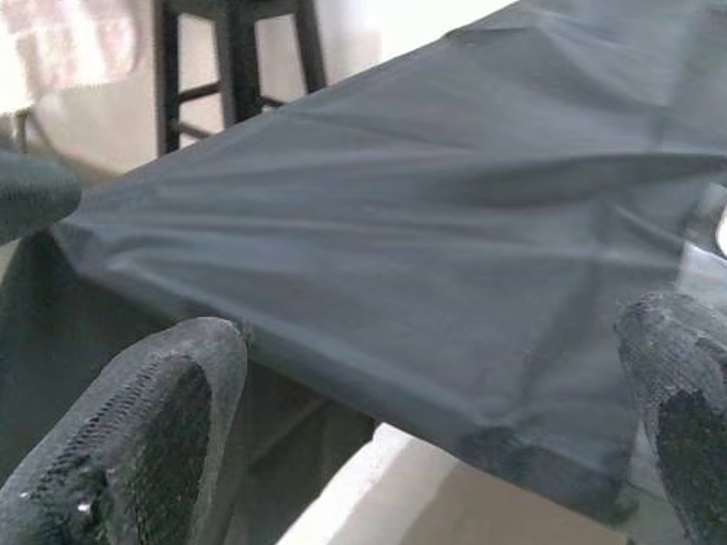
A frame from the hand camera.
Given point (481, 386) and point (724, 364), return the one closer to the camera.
Weighing point (481, 386) against point (724, 364) for camera distance, the nearer is point (724, 364).
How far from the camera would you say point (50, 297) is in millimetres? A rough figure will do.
Point (50, 297) sits 245 mm from the camera.
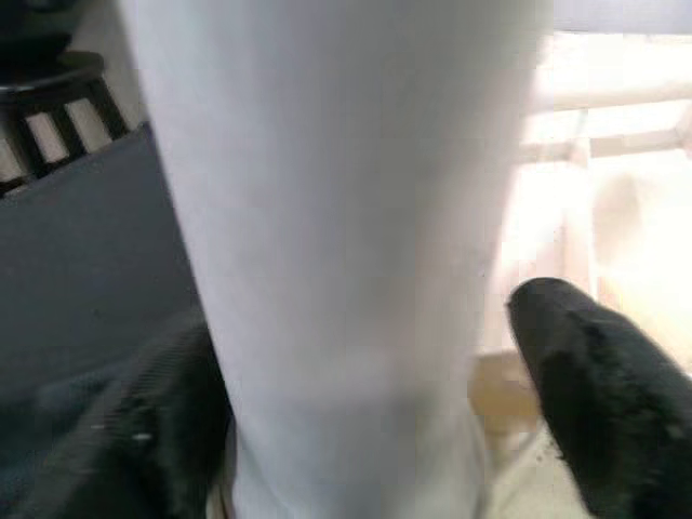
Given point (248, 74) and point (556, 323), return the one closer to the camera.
Weighing point (248, 74) against point (556, 323) for camera distance, the nearer is point (248, 74).
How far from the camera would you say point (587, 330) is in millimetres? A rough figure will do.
Point (587, 330) sits 70 mm from the camera.
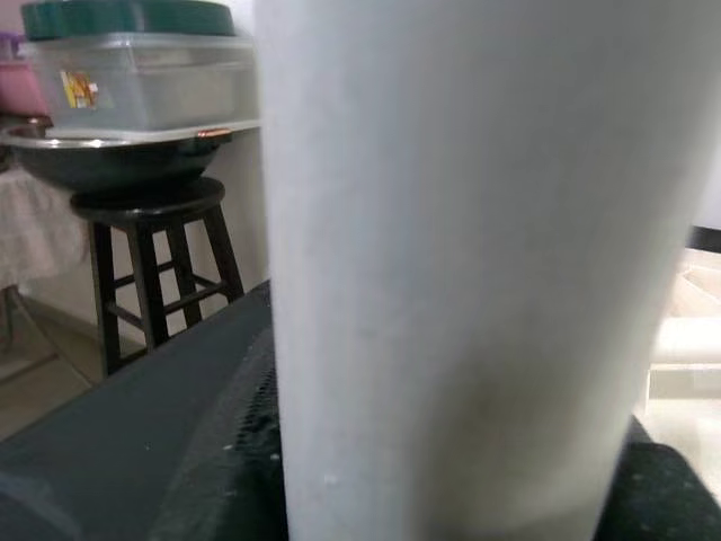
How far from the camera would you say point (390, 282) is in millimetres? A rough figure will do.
Point (390, 282) sits 47 mm from the camera.
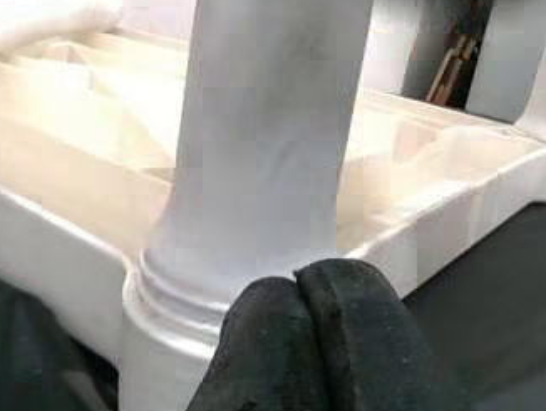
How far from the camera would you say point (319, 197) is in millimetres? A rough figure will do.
Point (319, 197) sits 150 mm from the camera.
